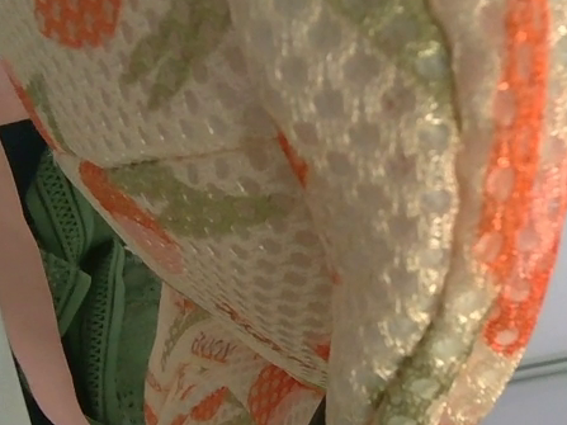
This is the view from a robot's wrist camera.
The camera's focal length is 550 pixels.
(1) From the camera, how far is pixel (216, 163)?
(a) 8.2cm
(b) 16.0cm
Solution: a
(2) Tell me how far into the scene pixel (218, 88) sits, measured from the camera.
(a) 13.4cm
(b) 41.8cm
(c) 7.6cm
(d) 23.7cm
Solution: c
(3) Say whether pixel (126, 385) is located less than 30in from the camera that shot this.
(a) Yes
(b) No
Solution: a
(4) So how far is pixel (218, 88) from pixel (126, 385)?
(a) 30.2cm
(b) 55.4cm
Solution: a
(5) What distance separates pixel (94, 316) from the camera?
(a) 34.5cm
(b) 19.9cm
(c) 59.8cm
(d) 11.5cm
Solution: a
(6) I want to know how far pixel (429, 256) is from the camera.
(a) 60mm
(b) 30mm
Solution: a
